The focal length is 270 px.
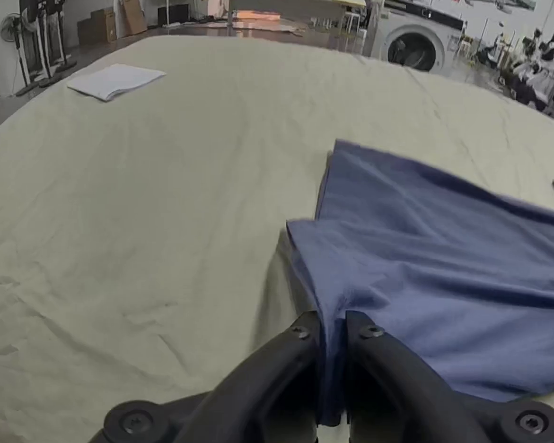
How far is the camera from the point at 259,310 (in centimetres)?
19.4

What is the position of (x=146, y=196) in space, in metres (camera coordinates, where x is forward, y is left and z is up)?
(0.261, 0.137, 0.023)

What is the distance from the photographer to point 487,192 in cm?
26.9

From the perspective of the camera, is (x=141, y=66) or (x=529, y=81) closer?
(x=141, y=66)

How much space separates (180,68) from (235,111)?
275 millimetres

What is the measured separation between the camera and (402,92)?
53.1 cm

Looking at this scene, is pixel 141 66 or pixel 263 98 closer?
pixel 263 98

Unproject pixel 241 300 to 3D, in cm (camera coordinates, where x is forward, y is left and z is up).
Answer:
(19.9, 2.8, -6.0)

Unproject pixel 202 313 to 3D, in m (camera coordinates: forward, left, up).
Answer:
(0.189, 0.057, -0.068)

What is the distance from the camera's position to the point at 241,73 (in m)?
0.516

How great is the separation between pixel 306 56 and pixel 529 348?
0.791 metres

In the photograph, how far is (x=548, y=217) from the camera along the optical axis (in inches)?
9.55

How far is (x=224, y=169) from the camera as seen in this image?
0.973 feet

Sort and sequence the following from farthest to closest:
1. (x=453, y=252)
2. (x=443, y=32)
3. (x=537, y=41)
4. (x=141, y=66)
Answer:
1. (x=537, y=41)
2. (x=443, y=32)
3. (x=141, y=66)
4. (x=453, y=252)

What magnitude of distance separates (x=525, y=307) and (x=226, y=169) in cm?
32.6

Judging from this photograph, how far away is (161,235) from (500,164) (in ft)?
1.721

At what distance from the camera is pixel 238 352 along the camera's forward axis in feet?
0.566

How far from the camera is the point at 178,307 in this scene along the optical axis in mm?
191

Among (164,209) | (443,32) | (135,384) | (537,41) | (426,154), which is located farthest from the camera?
(537,41)

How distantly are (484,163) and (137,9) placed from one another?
5.664m

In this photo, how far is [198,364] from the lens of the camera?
164mm

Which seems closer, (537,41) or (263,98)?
(263,98)

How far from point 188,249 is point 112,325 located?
9.0 centimetres
